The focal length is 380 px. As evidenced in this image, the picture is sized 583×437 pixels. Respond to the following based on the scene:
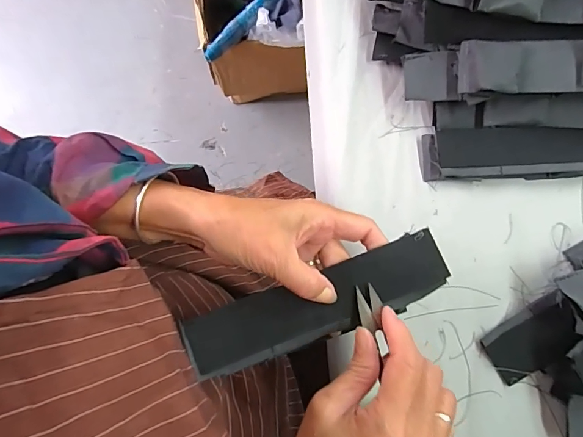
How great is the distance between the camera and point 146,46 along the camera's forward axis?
48.73 inches

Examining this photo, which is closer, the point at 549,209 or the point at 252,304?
the point at 252,304

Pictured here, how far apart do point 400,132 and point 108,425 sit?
32.6 centimetres

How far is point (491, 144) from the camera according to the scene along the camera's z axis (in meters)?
0.346

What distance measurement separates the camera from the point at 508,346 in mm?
319

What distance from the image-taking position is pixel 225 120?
1180 mm

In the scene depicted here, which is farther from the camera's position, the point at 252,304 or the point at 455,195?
the point at 455,195

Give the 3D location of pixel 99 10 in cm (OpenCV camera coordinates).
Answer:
(-63.3, -68.7, 130.0)

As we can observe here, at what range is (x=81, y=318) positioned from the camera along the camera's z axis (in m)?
0.190

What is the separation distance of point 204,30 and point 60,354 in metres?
0.954

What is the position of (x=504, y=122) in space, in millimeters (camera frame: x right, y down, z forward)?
(201, -91, 348)

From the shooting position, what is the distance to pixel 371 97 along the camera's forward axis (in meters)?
0.379

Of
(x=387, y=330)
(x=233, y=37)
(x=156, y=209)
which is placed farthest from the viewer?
(x=233, y=37)

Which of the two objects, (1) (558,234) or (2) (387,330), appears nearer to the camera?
(2) (387,330)

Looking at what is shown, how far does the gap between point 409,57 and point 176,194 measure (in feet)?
0.822

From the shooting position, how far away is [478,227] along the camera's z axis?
0.347 m

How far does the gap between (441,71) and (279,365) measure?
327 mm

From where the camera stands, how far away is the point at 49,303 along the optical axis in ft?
0.585

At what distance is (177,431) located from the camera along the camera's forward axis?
20.2 cm

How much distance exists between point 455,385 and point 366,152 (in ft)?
0.744

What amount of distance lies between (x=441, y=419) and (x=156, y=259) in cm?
26.9

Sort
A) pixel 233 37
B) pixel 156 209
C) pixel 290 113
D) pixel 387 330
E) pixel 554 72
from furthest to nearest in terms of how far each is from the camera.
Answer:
pixel 290 113 > pixel 233 37 > pixel 554 72 > pixel 156 209 > pixel 387 330

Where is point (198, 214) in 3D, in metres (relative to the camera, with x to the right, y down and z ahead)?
(-0.062, -0.003, 0.257)
